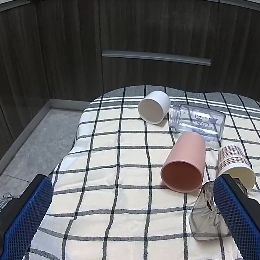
Prompt: the white cup at (155, 107) how wide
Use a full sentence.
Response: From the image, the width of the white cup at (155, 107) is estimated at 8.2 centimetres.

Prompt: Find the distance between the checked cloth at (128, 230) and the camera. Use a full sentence.
Response: Measured from the camera, the checked cloth at (128, 230) is 29.6 centimetres away.

Prompt: Identify the one closer to the camera: the checked paper cup at (235, 165) or the white cup at (155, 107). Use a full sentence.
Response: Looking at the checked paper cup at (235, 165) and the white cup at (155, 107), what sits nearer the lens is the checked paper cup.

Prompt: Let me know the depth of the pink cup at (184, 167). Use a full sentence.
Response: The pink cup at (184, 167) has a depth from the camera of 35.3 centimetres.

